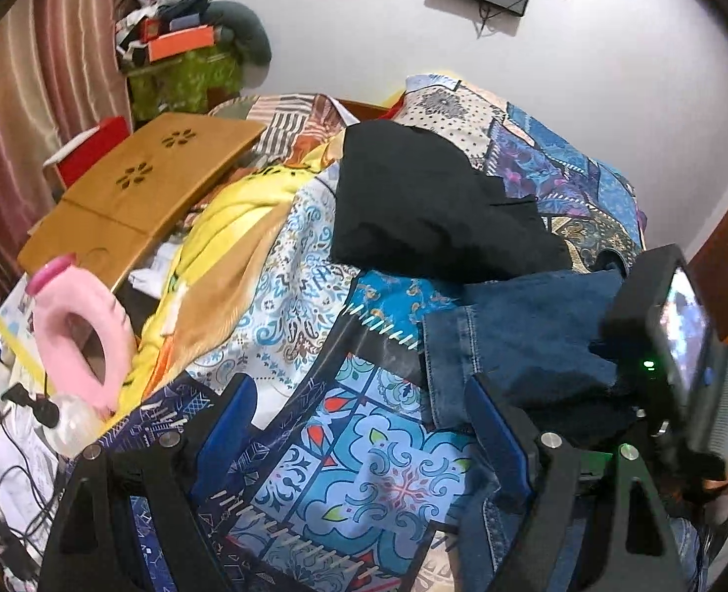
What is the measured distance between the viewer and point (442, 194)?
289 mm

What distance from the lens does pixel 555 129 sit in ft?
3.637

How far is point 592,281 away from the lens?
0.828 feet

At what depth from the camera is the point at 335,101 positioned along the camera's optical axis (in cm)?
74.6

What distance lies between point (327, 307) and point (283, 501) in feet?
0.555

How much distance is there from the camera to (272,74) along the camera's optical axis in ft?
3.871

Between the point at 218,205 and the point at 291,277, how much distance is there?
12.3 cm

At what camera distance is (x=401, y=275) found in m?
0.306

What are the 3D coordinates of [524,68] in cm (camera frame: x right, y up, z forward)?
(72.2, 101.8, 92.9)

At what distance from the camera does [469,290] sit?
28.7cm

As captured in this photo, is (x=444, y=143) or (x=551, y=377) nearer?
(x=551, y=377)

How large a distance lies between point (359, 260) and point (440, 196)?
104 mm

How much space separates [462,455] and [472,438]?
0.019 meters

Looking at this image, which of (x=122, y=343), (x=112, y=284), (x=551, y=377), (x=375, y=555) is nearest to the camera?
(x=375, y=555)

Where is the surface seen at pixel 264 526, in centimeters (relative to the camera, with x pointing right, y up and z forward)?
(-6.7, -15.6, 15.4)

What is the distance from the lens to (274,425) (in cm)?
21.1

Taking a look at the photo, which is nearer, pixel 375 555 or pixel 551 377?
pixel 375 555

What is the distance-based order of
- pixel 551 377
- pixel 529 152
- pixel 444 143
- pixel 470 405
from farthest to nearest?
pixel 529 152 → pixel 444 143 → pixel 551 377 → pixel 470 405

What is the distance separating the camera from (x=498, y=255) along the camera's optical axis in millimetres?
270

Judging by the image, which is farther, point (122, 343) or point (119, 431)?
point (122, 343)

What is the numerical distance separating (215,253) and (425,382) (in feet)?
0.737

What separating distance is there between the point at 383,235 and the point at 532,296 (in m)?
0.154

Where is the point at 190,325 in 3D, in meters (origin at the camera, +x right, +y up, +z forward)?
(-0.143, -0.024, 0.221)
